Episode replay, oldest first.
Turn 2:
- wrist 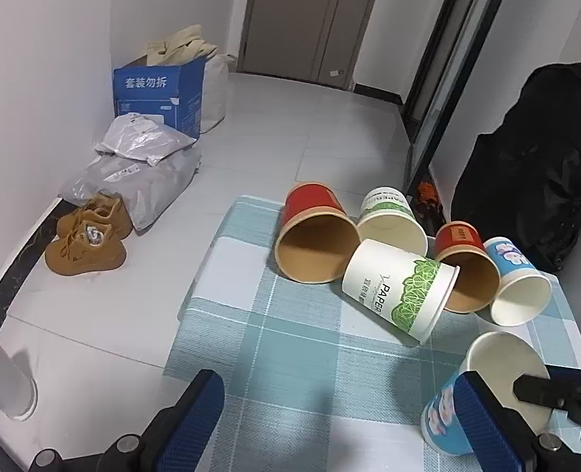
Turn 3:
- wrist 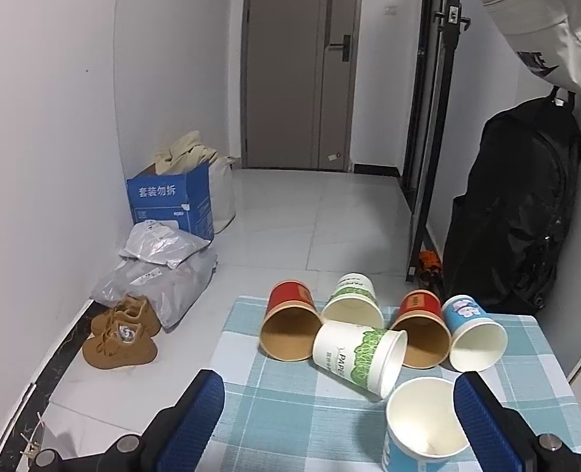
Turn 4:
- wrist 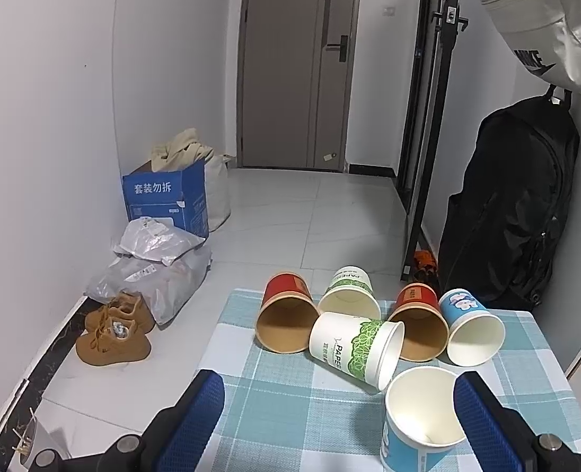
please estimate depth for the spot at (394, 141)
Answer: 233 centimetres
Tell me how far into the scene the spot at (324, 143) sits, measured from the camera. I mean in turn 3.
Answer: 244 centimetres
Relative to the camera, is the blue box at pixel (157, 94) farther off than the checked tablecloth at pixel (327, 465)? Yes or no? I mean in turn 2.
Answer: yes
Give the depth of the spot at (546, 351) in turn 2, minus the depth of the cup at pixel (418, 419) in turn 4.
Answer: 5 centimetres
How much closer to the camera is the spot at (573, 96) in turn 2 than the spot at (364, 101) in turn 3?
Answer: 191 centimetres
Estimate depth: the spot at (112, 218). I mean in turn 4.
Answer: 114 centimetres
